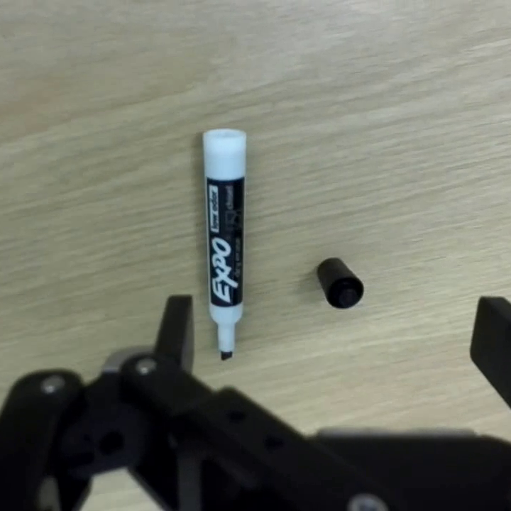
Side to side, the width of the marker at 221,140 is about 1.6 cm.
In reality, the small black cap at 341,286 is 1.7 cm wide.
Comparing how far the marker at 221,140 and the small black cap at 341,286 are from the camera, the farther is the small black cap.
